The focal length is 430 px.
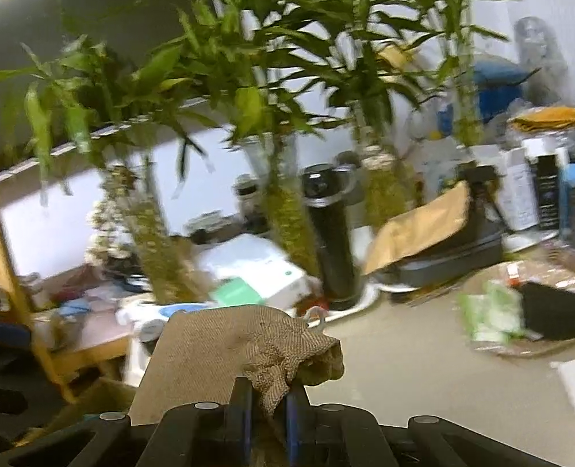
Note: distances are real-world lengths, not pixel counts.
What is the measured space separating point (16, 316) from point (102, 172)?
0.358m

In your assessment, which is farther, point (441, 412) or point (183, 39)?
point (183, 39)

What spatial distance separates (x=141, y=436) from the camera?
0.290ft

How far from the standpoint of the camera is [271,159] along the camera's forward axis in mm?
729

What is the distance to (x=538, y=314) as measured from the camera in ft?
1.603

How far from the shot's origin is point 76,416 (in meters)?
0.338

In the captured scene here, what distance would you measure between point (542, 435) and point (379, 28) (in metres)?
0.788

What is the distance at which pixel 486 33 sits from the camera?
31.80 inches

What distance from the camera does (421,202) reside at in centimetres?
91.3

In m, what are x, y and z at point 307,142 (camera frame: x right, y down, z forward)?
(0.060, -0.273, 1.276)

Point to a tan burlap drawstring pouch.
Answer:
(240, 352)

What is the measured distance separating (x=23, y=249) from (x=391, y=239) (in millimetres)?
1105

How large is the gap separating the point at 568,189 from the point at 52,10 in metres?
1.285

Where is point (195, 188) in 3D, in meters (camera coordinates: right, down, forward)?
(-0.269, -0.135, 1.254)

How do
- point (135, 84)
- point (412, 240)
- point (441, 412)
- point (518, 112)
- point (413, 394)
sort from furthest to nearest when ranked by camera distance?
point (518, 112) → point (412, 240) → point (135, 84) → point (413, 394) → point (441, 412)

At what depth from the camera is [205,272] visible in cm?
76.5

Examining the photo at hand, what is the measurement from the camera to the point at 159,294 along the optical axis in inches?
30.16

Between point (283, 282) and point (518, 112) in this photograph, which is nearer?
point (283, 282)
